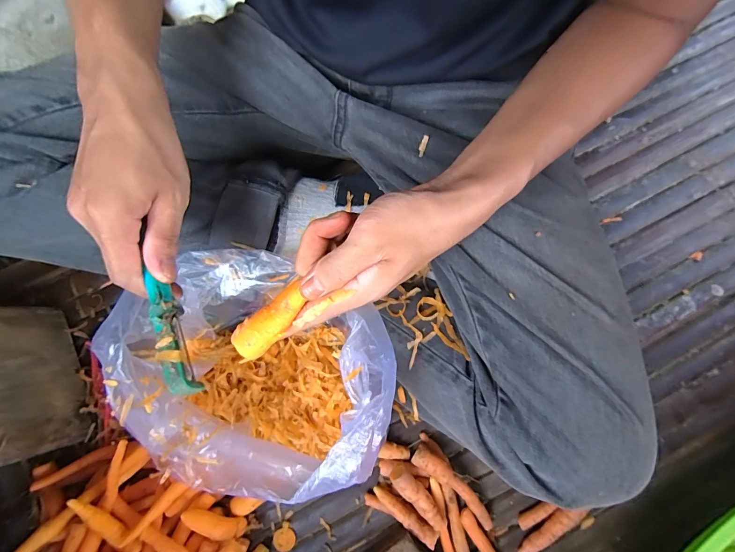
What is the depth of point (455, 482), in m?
0.35
